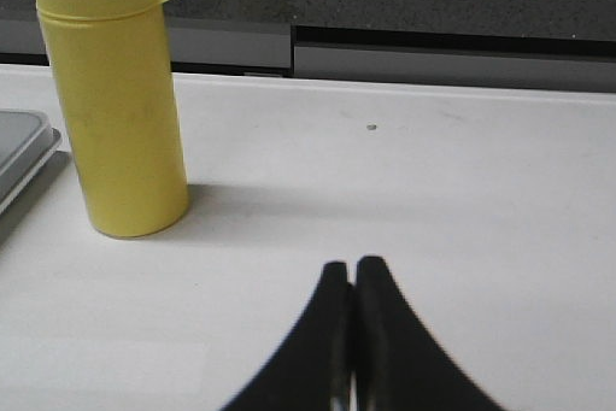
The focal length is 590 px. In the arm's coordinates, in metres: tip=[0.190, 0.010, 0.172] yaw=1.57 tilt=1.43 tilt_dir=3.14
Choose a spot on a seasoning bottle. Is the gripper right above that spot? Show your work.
Seasoning bottle: at (110, 90)
Where the gripper would land: below the image
Gap right in the image ≈ -0.133 m
Gap up in the image ≈ 0.202 m
Image right, in the arm's axes = (cos(yaw), sin(yaw)) = (cos(1.57), sin(1.57)) = (0.001, 1.000)
Image up, in the arm's axes = (-sin(yaw), cos(yaw)) = (-1.000, 0.001)
Move = gap right × image right + gap up × image up = -0.133 × (0.001, 1.000) + 0.202 × (-1.000, 0.001) = (-0.202, -0.133) m
New position = tip + move = (0.190, 0.010) + (-0.202, -0.133) = (-0.012, -0.123) m
Distance to move = √((-0.202)² + (-0.133)²) = 0.242 m
Lined up (within 0.02 m)? 0.242 ≥ 0.02, so no
